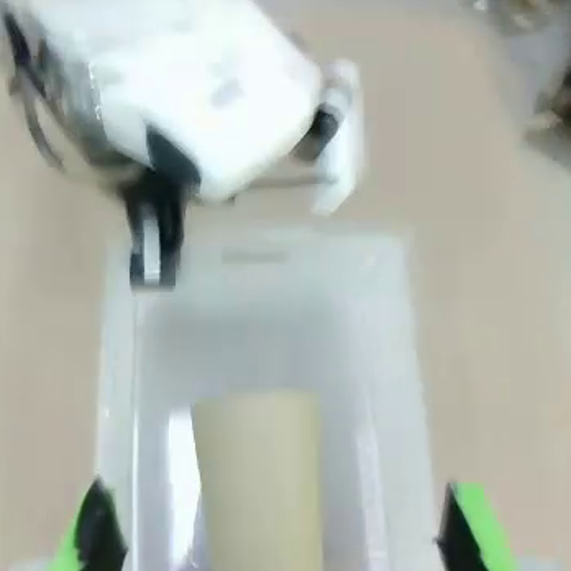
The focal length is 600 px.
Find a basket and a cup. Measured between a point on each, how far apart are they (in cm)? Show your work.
Basket: pixel (120, 397), depth ≈ 44.4 cm
Cup: pixel (260, 512), depth ≈ 30.8 cm
Difference across the image ≈ 12.0 cm
Depth difference = 44.4 - 30.8 = 13.6 cm
Straight-line distance = √(difference across the image² + depth difference²) = √(12.0² + 13.6²) = 18.1 cm
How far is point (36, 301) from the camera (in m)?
0.470
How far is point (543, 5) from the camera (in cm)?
199.4
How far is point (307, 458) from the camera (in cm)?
32.4
